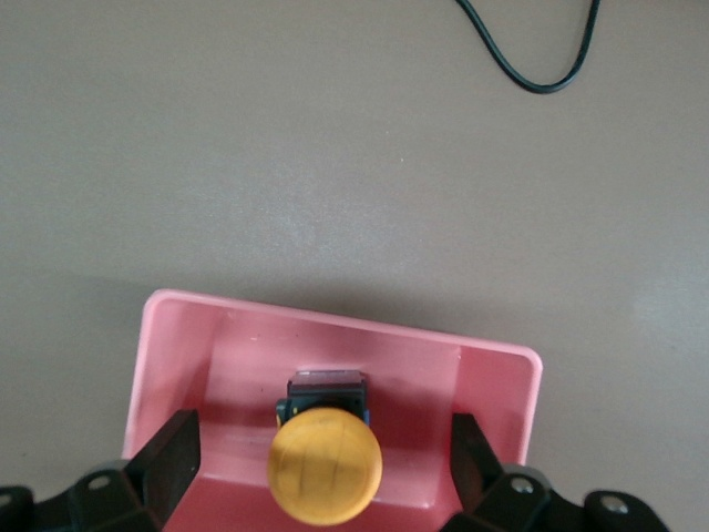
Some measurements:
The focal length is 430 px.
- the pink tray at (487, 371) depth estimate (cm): 19.0
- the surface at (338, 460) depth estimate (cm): 14.0
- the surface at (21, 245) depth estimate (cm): 21.3
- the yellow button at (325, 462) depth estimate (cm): 14.0
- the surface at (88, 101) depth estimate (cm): 21.5
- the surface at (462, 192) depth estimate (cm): 22.7
